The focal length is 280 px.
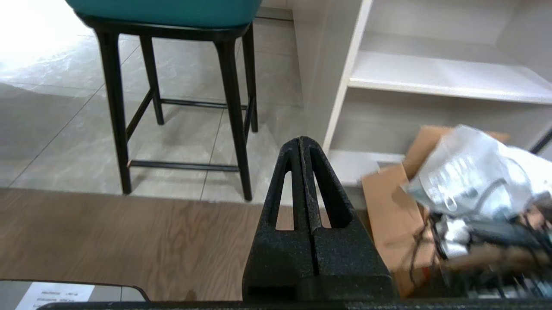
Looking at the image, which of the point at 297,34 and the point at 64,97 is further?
the point at 297,34

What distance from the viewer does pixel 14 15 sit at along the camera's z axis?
1.833 metres

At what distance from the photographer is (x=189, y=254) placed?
0.783 meters

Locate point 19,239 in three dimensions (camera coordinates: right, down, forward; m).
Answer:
(-0.715, 0.235, 0.771)

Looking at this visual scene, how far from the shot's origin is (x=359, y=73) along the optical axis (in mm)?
652

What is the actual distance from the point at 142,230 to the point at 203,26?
23.84 inches

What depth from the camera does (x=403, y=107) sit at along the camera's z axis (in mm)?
1097

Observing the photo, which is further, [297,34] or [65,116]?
[297,34]

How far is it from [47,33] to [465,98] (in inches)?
88.93

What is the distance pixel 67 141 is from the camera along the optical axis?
105.7 cm

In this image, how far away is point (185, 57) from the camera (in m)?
1.652

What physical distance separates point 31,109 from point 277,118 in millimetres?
1048

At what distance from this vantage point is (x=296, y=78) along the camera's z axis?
1.580m

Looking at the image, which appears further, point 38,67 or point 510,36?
point 38,67

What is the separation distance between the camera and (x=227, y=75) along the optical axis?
669 mm

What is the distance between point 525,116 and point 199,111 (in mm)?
1173

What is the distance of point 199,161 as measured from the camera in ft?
3.432

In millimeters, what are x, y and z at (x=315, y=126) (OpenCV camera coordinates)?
(126, -95, 927)

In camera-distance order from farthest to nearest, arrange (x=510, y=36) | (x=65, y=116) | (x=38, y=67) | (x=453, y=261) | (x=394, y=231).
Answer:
(x=38, y=67)
(x=65, y=116)
(x=510, y=36)
(x=394, y=231)
(x=453, y=261)

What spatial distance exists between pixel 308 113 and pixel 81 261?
85.4 centimetres

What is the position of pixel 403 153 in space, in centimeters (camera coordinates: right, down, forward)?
(45.1, -0.5, 99.5)

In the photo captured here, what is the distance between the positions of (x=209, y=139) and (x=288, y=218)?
1.564 feet

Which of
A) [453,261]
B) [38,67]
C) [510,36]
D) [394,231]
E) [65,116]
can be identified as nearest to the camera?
[453,261]
